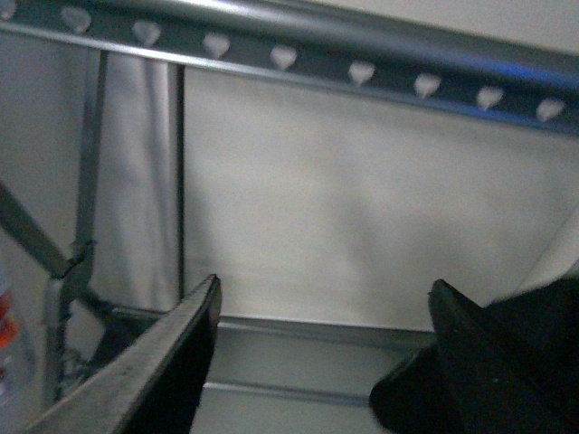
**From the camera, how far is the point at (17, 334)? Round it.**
roughly 54 cm

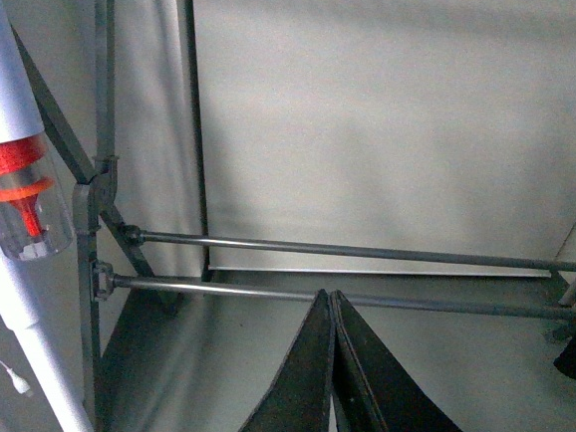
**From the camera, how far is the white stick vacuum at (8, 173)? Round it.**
roughly 46 cm

